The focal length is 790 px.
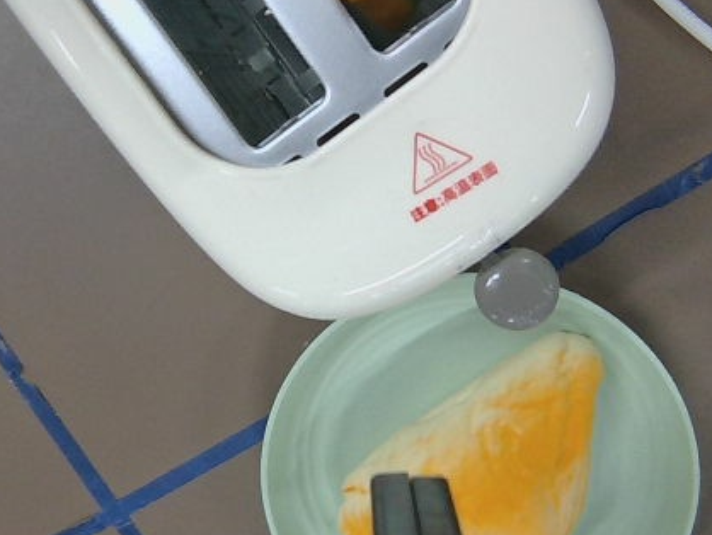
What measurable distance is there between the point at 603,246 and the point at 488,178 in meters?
0.18

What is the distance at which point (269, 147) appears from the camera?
0.687ft

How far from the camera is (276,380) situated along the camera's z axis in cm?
38.9

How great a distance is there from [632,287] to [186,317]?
8.30 inches

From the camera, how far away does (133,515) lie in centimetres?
41.1

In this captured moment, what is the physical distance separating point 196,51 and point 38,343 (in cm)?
23.0

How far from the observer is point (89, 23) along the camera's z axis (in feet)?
0.67

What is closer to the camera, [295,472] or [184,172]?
[184,172]

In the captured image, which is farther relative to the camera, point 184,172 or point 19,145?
point 19,145

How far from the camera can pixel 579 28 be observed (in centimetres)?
19.5

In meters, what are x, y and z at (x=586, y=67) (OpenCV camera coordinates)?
(0.058, -0.050, 0.197)

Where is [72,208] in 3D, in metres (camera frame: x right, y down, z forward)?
(-0.136, -0.028, 0.379)

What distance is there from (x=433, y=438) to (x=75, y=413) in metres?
0.18

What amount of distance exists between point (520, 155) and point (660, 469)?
0.23 meters

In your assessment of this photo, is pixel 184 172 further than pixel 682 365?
No

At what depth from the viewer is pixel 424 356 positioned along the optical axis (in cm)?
37.3

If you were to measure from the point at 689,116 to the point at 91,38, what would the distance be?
25.7cm

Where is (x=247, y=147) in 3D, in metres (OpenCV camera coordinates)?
(-0.029, -0.032, 0.210)

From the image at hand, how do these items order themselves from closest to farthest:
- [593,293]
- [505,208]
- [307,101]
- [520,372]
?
1. [505,208]
2. [307,101]
3. [520,372]
4. [593,293]

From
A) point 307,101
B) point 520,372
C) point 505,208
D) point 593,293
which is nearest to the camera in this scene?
point 505,208

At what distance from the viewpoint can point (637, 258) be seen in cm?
36.1

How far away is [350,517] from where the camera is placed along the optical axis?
0.37 meters

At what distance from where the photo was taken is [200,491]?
405 millimetres
